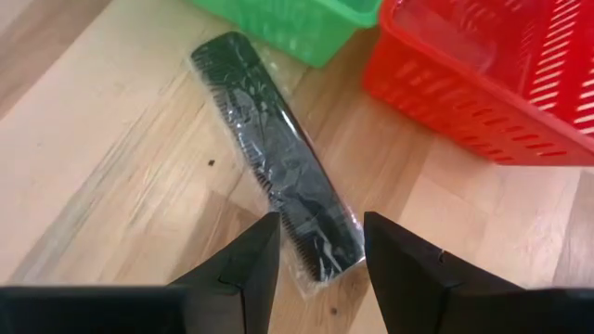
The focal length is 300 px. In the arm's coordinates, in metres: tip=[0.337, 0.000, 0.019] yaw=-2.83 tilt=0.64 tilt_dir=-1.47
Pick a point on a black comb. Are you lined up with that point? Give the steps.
Black comb: pixel (320, 225)
Spot straight below the gripper: (311, 228)
Gap right in the image ≈ 0.004 m
Gap up in the image ≈ 0.001 m
Image right, in the arm's axes = (cos(yaw), sin(yaw)) = (cos(-2.83), sin(-2.83)) = (-0.952, -0.307)
Image up, in the arm's axes = (-sin(yaw), cos(yaw)) = (0.307, -0.952)
Move = gap right * image right + gap up * image up = 0.004 * (-0.952, -0.307) + 0.001 * (0.307, -0.952) = (-0.004, -0.002) m
Target = tip + move = (0.337, 0.000) + (-0.004, -0.002) = (0.333, -0.002) m
Distance to move = sqrt((-0.004)^2 + (-0.002)^2) = 0.004 m
Lined up (within 0.02 m)? 0.004 < 0.02, so yes
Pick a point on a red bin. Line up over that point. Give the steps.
Red bin: pixel (460, 68)
Spot straight below the gripper: (311, 228)
Gap right in the image ≈ 0.041 m
Gap up in the image ≈ 0.049 m
Image right, in the arm's axes = (cos(yaw), sin(yaw)) = (cos(-2.83), sin(-2.83)) = (-0.952, -0.307)
Image up, in the arm's axes = (-sin(yaw), cos(yaw)) = (0.307, -0.952)
Move = gap right * image right + gap up * image up = 0.041 * (-0.952, -0.307) + 0.049 * (0.307, -0.952) = (-0.024, -0.059) m
Target = tip + move = (0.337, 0.000) + (-0.024, -0.059) = (0.313, -0.059) m
Distance to move = sqrt((-0.024)^2 + (-0.059)^2) = 0.064 m
Lined up before moving (within 0.02 m)? 0.064 >= 0.02, so no
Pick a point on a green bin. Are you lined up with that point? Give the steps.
Green bin: pixel (308, 27)
Spot straight below the gripper: (311, 228)
Gap right in the image ≈ -0.007 m
Gap up in the image ≈ 0.076 m
Image right, in the arm's axes = (cos(yaw), sin(yaw)) = (cos(-2.83), sin(-2.83)) = (-0.952, -0.307)
Image up, in the arm's axes = (-sin(yaw), cos(yaw)) = (0.307, -0.952)
Move = gap right * image right + gap up * image up = -0.007 * (-0.952, -0.307) + 0.076 * (0.307, -0.952) = (0.030, -0.070) m
Target = tip + move = (0.337, 0.000) + (0.030, -0.070) = (0.367, -0.070) m
Distance to move = sqrt(0.030^2 + (-0.070)^2) = 0.076 m
Lined up (within 0.02 m)? 0.076 >= 0.02, so no
